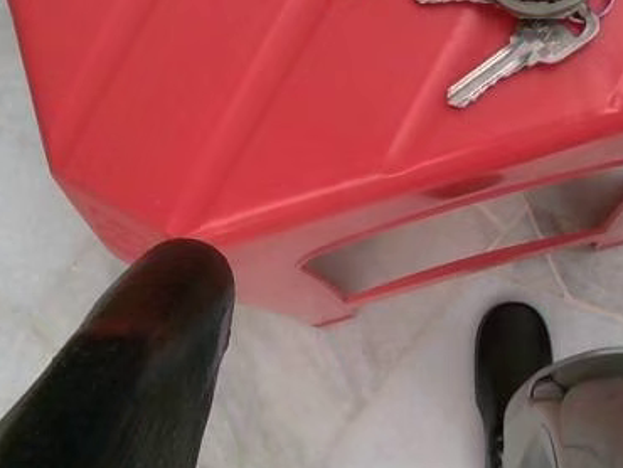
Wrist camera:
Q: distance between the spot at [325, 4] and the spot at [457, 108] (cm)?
5.2 centimetres

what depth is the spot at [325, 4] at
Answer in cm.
21.4 centimetres

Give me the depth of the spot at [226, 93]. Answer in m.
0.222 metres

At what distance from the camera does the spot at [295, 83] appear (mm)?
217 millimetres

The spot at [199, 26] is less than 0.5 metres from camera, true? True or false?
true

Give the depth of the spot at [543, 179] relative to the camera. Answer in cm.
24.1 centimetres

